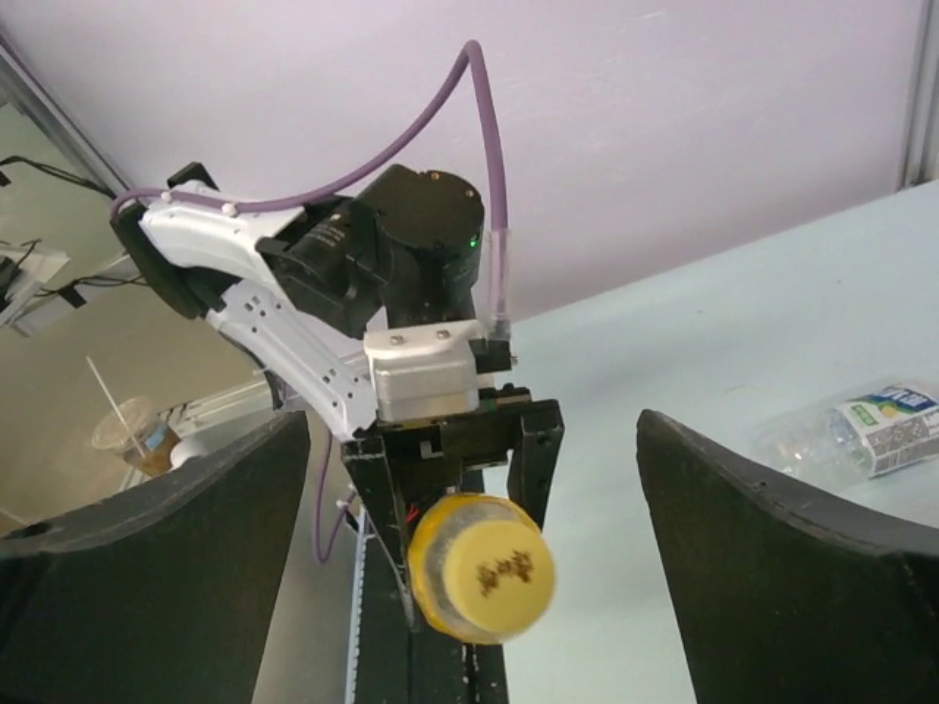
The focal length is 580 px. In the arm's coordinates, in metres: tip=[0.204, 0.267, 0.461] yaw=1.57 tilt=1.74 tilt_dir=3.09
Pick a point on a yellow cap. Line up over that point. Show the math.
Yellow cap: at (501, 563)
Spot straight below the gripper: (516, 509)
Gap right in the picture ~ -0.004 m
Gap up in the picture ~ -0.019 m
Picture right, in the arm's axes = (cos(yaw), sin(yaw)) = (cos(1.57), sin(1.57)) = (0.001, 1.000)
Picture up, in the arm's axes = (-sin(yaw), cos(yaw)) = (-1.000, 0.001)
Move = gap right * picture right + gap up * picture up = -0.004 * (0.001, 1.000) + (-0.019) * (-1.000, 0.001) = (0.019, -0.004) m
Goal = tip + move = (0.204, 0.267) + (0.019, -0.004) = (0.223, 0.263) m
Length of the move = sqrt(0.019**2 + (-0.004)**2) = 0.019 m
Lined up to begin with (within 0.02 m)? 0.019 < 0.02, so yes
